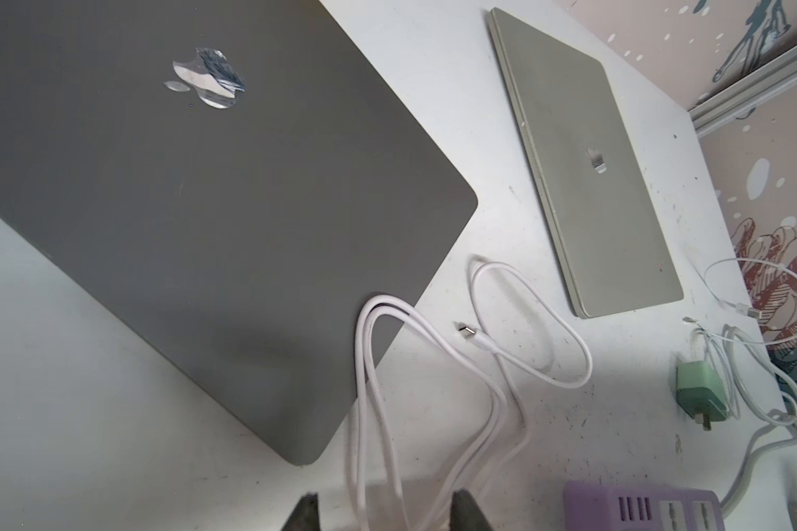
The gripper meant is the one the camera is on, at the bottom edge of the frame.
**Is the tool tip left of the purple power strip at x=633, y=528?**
yes

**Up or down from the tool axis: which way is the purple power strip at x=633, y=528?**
Move down.

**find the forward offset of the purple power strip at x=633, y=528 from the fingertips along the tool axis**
Around 81 millimeters forward.

